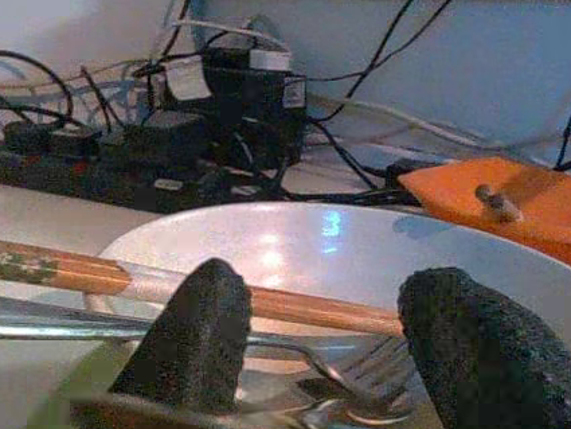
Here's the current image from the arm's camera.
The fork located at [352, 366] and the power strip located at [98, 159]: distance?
around 38.3 cm
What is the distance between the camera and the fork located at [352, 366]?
around 17.3 cm
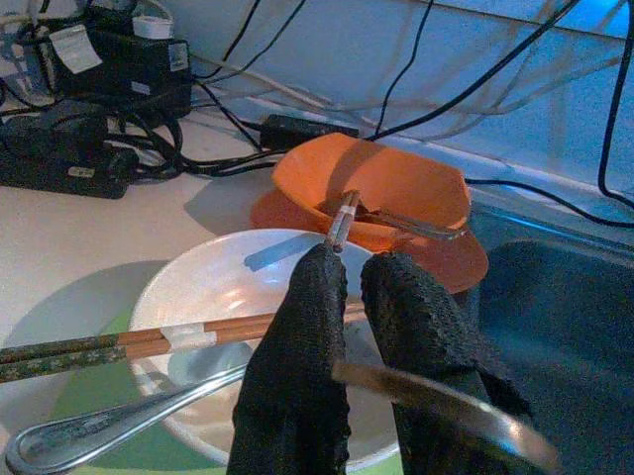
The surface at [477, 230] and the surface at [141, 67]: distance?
around 46.9 cm
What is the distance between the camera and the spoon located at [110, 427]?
around 13.4 cm
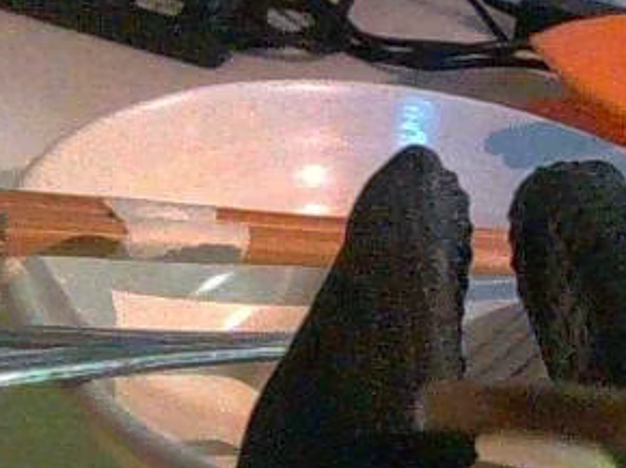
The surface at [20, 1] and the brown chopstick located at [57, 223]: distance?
around 35.5 cm
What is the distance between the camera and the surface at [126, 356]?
around 13.8 cm
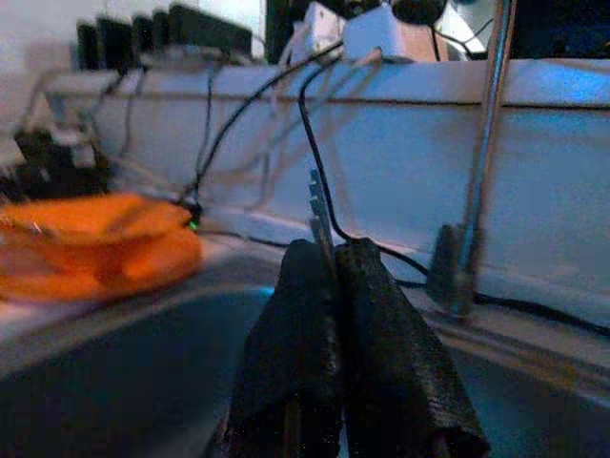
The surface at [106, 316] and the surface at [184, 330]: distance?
around 7.7 cm
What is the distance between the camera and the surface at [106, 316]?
around 34.4 cm
